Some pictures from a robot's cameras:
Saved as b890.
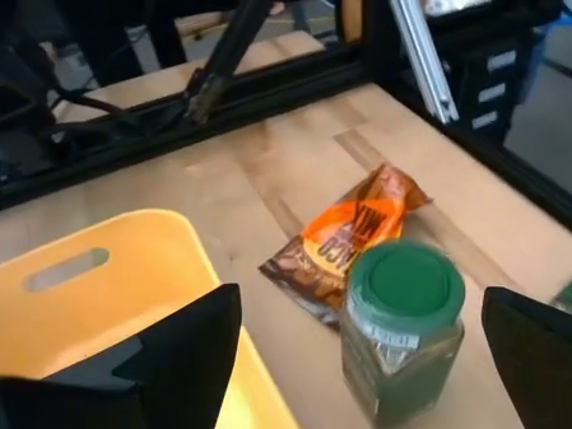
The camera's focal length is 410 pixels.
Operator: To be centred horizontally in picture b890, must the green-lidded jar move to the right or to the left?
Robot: left
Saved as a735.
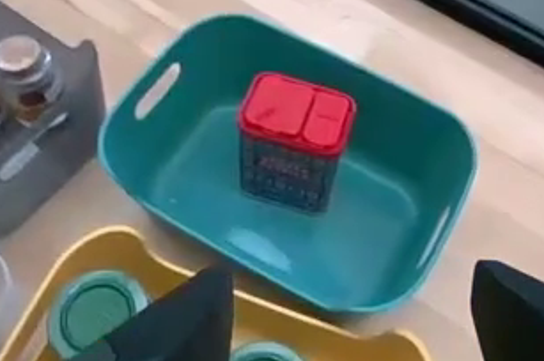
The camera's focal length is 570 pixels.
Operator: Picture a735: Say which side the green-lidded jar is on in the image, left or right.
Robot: left
